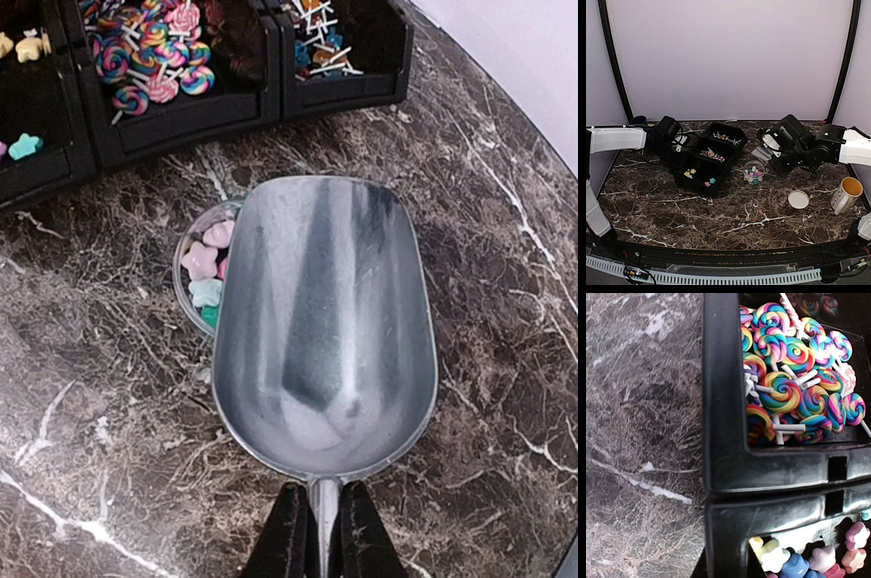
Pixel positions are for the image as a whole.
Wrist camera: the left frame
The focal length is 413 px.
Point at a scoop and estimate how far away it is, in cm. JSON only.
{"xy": [326, 315], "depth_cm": 12.8}
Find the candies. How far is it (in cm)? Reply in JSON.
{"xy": [201, 259], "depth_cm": 24.6}
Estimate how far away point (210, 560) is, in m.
0.23
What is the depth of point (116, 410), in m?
0.23
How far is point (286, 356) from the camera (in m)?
0.12
